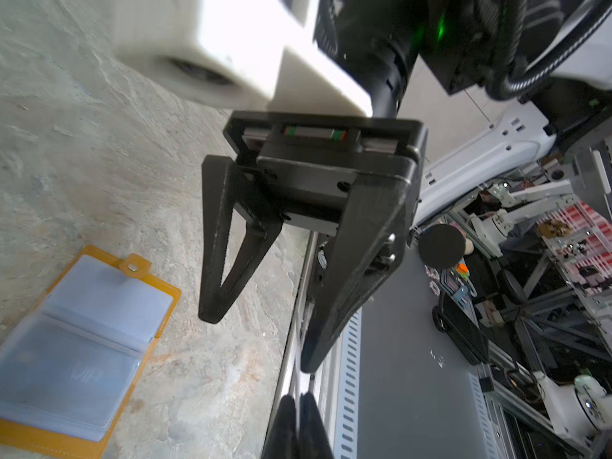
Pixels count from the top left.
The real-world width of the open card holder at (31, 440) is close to 11 cm.
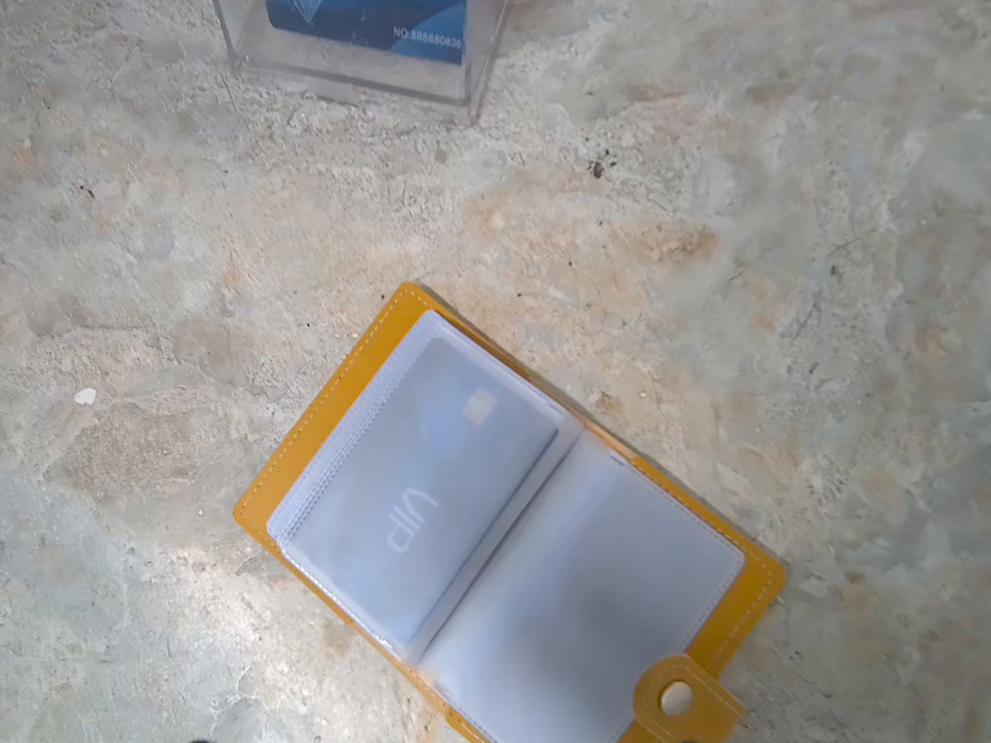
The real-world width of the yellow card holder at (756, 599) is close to 10 cm.
